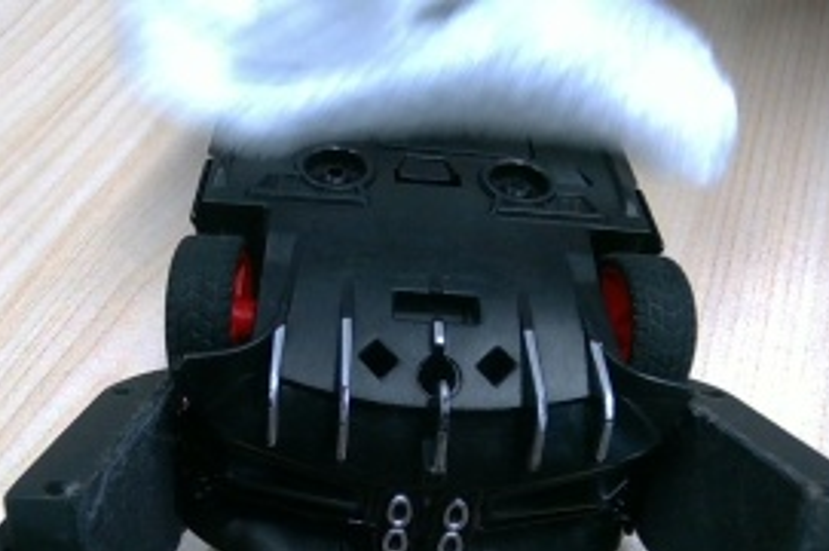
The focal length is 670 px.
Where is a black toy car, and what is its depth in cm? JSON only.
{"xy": [432, 304], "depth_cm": 7.9}
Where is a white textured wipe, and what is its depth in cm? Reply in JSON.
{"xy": [298, 71], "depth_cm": 9.8}
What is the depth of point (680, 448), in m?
0.08
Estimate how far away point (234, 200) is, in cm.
8.7
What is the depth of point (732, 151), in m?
0.15
